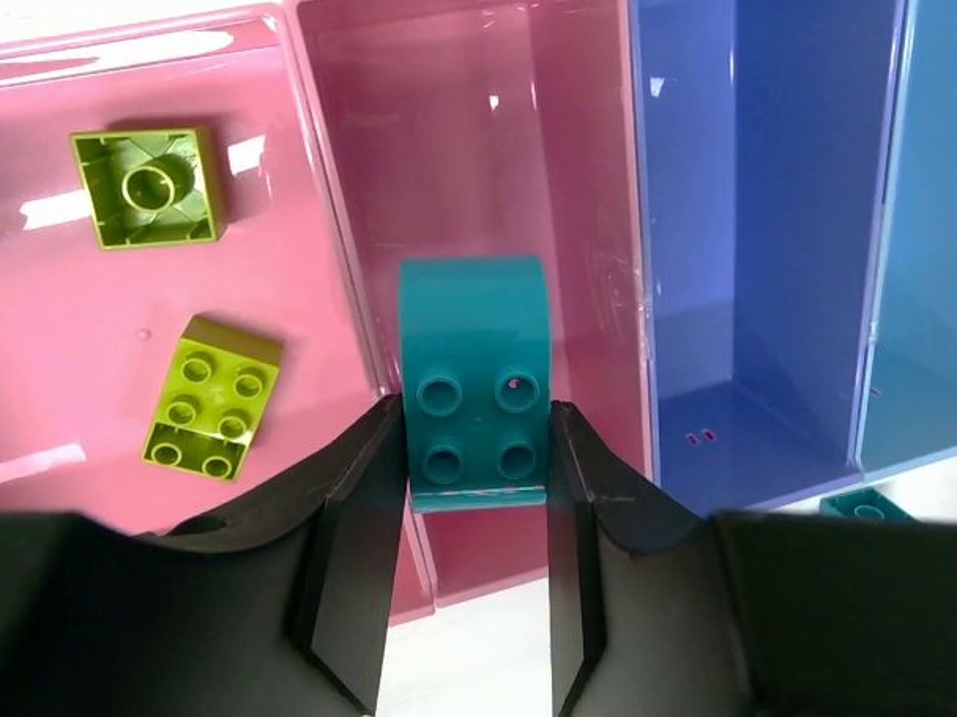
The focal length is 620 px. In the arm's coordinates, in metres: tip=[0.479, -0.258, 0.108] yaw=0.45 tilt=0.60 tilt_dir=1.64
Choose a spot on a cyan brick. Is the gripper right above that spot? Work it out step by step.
Cyan brick: pixel (472, 382)
Going straight down, the gripper lands at: (470, 413)
Offset right in the image ≈ -0.002 m
Offset up in the image ≈ 0.014 m
Image right, in the arm's axes = (cos(yaw), sin(yaw)) = (cos(0.45), sin(0.45)) = (0.900, 0.435)
Image up, in the arm's axes = (-sin(yaw), cos(yaw)) = (-0.435, 0.900)
Move = offset right * image right + offset up * image up = -0.002 * (0.900, 0.435) + 0.014 * (-0.435, 0.900) = (-0.008, 0.012) m
New position = tip + move = (0.479, -0.258) + (-0.008, 0.012) = (0.471, -0.246) m
Distance to move = sqrt((-0.008)^2 + 0.012^2) = 0.014 m
Lined up (within 0.02 m)? 0.014 < 0.02, so yes
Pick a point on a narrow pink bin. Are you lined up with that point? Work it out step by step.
Narrow pink bin: pixel (462, 134)
Going straight down, the gripper lands at: (470, 413)
Offset right in the image ≈ 0.015 m
Offset up in the image ≈ 0.063 m
Image right, in the arm's axes = (cos(yaw), sin(yaw)) = (cos(0.45), sin(0.45)) = (0.900, 0.435)
Image up, in the arm's axes = (-sin(yaw), cos(yaw)) = (-0.435, 0.900)
Move = offset right * image right + offset up * image up = 0.015 * (0.900, 0.435) + 0.063 * (-0.435, 0.900) = (-0.014, 0.063) m
New position = tip + move = (0.479, -0.258) + (-0.014, 0.063) = (0.465, -0.195) m
Distance to move = sqrt((-0.014)^2 + 0.063^2) = 0.065 m
Lined up (within 0.02 m)? 0.065 >= 0.02, so no
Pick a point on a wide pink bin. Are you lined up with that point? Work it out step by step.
Wide pink bin: pixel (85, 323)
Going straight down, the gripper lands at: (470, 413)
Offset right in the image ≈ -0.111 m
Offset up in the image ≈ 0.003 m
Image right, in the arm's axes = (cos(yaw), sin(yaw)) = (cos(0.45), sin(0.45)) = (0.900, 0.435)
Image up, in the arm's axes = (-sin(yaw), cos(yaw)) = (-0.435, 0.900)
Move = offset right * image right + offset up * image up = -0.111 * (0.900, 0.435) + 0.003 * (-0.435, 0.900) = (-0.101, -0.046) m
New position = tip + move = (0.479, -0.258) + (-0.101, -0.046) = (0.378, -0.304) m
Distance to move = sqrt((-0.101)^2 + (-0.046)^2) = 0.111 m
Lined up (within 0.02 m)? 0.111 >= 0.02, so no
